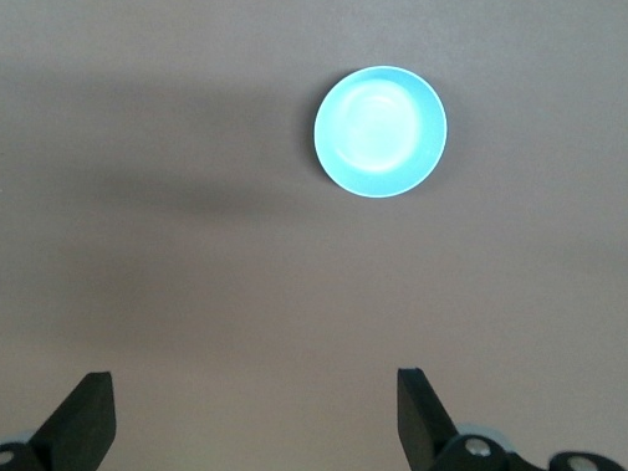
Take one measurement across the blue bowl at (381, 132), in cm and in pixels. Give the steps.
Actual span ~ 12.1 cm
Edges: (314, 132), (447, 132)
Span in pixels = 447 - 314 = 133 px
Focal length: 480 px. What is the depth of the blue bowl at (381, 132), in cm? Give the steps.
Depth = focal length * actual span / span in pixels = 480 * 12.1 / 133 = 43.7 cm
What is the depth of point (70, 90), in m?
0.478
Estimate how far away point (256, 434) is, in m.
0.574
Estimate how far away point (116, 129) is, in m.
0.486
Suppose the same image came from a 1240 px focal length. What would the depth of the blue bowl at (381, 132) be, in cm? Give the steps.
Depth = focal length * actual span / span in pixels = 1240 * 12.1 / 133 = 112.8 cm
